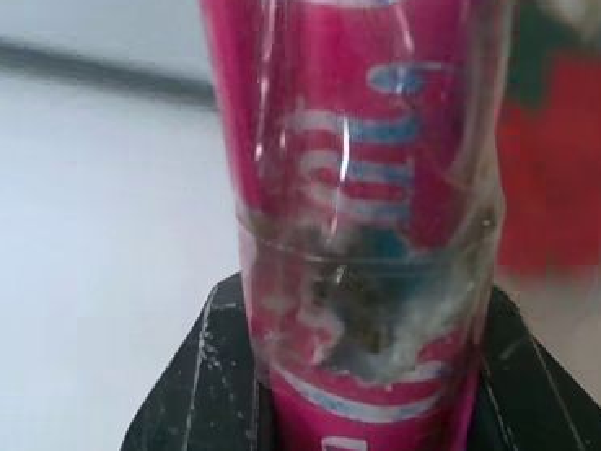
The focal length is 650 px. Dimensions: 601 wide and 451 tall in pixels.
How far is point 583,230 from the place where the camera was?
0.401 m

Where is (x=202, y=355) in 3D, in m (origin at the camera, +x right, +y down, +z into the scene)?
(-0.010, 0.013, 0.065)

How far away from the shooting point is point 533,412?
60 millimetres

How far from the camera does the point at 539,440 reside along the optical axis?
5.9 cm

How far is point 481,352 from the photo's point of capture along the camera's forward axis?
0.211 ft

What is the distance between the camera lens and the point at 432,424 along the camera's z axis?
6.0 centimetres

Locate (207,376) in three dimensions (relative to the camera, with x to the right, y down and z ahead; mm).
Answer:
(-9, 15, 63)

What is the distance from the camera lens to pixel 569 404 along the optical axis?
62 mm

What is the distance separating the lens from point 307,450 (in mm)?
63

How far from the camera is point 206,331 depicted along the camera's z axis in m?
0.068

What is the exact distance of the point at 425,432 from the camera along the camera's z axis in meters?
0.060

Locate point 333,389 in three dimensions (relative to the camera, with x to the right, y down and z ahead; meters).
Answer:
(0.003, 0.015, 0.060)
